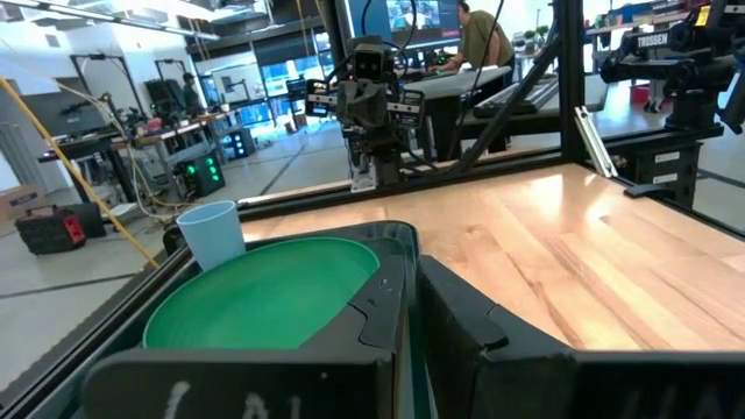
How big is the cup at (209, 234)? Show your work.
Real size ~ 7.3 cm
Edges: (187, 245), (239, 221)
Size in the image = sqrt((239 - 187)**2 + (245 - 221)**2) = 57 px
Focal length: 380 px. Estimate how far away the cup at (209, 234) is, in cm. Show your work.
Depth = focal length * real size / size in the image = 380 * 7.3 / 57 = 48.7 cm
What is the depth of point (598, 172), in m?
0.651
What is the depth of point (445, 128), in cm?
106.0
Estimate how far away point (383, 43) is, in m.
0.589
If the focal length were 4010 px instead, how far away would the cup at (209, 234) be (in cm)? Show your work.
Depth = focal length * real size / size in the image = 4010 * 7.3 / 57 = 513.6 cm
